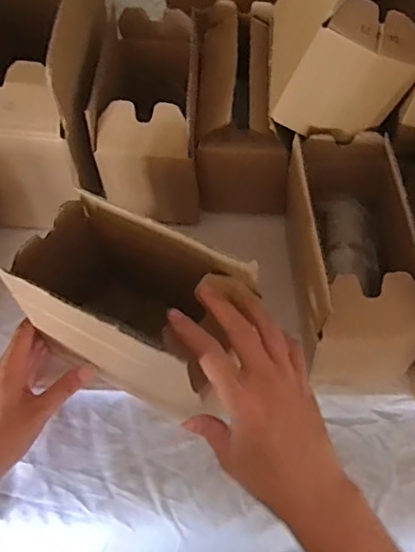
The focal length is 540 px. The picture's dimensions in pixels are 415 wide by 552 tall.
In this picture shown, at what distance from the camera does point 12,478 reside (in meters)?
0.516

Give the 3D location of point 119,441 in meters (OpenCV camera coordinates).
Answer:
(-0.078, 0.148, 0.520)

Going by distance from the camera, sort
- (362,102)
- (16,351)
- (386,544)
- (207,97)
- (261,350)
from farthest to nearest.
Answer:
(207,97) → (16,351) → (362,102) → (261,350) → (386,544)

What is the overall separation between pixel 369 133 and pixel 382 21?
0.326ft

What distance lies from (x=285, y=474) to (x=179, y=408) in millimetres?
122

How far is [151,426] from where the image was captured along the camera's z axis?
529 millimetres

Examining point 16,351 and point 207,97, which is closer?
point 16,351

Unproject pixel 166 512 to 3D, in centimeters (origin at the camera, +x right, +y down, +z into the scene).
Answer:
(-3.3, 19.9, 49.5)

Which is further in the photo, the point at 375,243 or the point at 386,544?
the point at 375,243

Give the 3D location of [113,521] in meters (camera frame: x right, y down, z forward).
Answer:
(-0.079, 0.209, 0.504)

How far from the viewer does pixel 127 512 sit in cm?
49.8

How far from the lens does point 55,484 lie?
51.1 centimetres

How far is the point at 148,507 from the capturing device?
494 mm

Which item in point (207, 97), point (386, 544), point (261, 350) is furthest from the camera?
point (207, 97)

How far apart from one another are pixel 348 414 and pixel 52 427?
10.82 inches

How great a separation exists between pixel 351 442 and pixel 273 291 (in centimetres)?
18.0

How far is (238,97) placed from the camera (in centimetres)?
53.3

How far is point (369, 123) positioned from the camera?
1.492 ft

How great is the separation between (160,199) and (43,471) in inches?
10.76

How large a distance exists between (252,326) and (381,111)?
219 millimetres

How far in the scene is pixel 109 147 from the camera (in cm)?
52.1

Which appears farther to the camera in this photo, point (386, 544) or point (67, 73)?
point (67, 73)

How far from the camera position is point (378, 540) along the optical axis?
0.325 meters
